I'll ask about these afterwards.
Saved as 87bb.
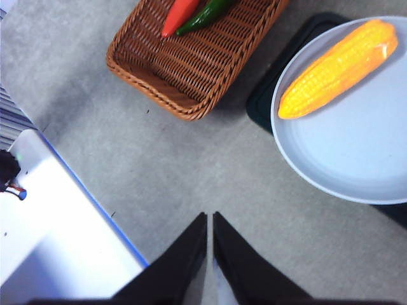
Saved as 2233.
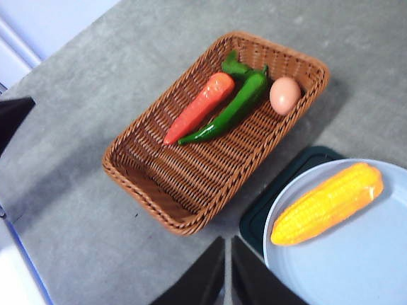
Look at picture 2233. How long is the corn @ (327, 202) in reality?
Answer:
5.4 inches
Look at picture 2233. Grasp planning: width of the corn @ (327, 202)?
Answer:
1.8 inches
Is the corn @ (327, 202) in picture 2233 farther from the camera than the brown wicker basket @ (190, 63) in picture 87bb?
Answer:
No
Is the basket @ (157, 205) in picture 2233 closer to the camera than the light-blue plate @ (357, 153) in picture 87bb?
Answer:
No
